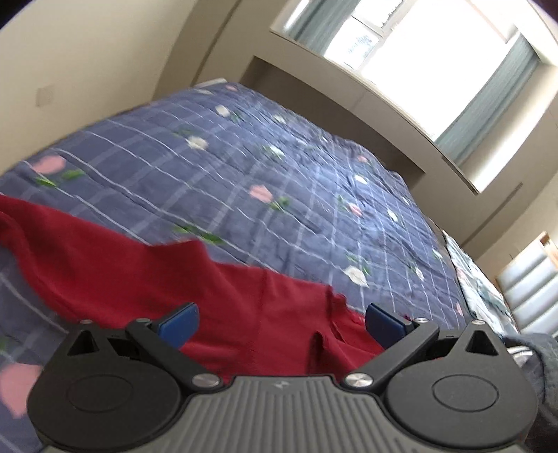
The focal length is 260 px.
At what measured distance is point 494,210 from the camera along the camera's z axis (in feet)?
5.120

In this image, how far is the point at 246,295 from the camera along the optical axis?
27.7 centimetres

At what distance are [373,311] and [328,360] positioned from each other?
16.6cm

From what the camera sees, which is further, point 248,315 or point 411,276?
point 411,276

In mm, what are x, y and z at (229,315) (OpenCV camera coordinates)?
(-46, 83, 232)

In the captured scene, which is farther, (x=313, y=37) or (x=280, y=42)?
(x=313, y=37)

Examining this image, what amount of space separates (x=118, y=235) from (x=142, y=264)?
4.2 centimetres

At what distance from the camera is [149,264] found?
234 mm

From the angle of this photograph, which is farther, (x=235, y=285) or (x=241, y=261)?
(x=241, y=261)

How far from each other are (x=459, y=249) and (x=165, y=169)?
4.281 ft

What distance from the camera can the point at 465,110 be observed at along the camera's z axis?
1.587m

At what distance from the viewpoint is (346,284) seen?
399mm

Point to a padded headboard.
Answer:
(526, 289)

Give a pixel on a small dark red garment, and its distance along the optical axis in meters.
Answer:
(146,279), 0.220 meters

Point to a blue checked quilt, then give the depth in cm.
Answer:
(279, 166), 57.6 cm

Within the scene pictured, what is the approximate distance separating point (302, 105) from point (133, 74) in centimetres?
110.7

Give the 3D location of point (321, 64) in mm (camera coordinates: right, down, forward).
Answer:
(242, -959, 1317)

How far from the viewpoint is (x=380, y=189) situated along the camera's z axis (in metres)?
0.879

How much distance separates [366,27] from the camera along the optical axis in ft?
5.141

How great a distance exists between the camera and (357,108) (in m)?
1.433
